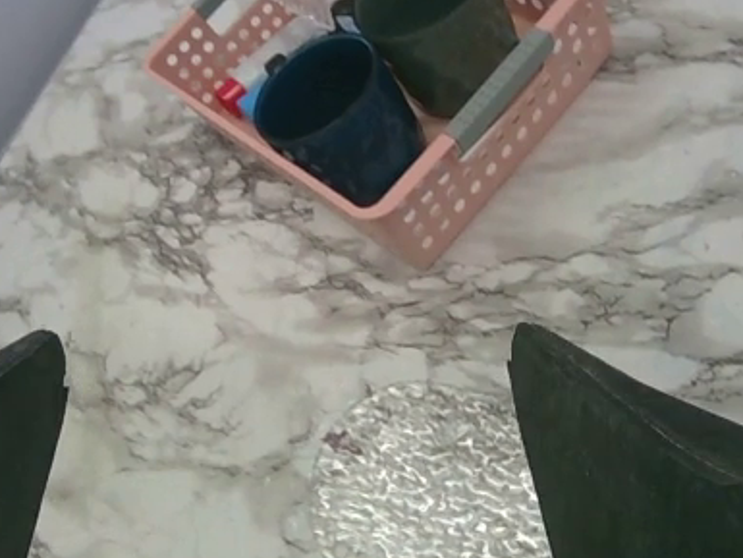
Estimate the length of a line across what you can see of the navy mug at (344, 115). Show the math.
Physical size ≈ 7.7 cm
Edges: (299, 165), (386, 70)
Apparent size = √((386 − 299)² + (165 − 70)²) = 129 px
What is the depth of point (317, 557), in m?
0.412
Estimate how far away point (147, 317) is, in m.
0.570
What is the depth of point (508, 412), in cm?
40.1
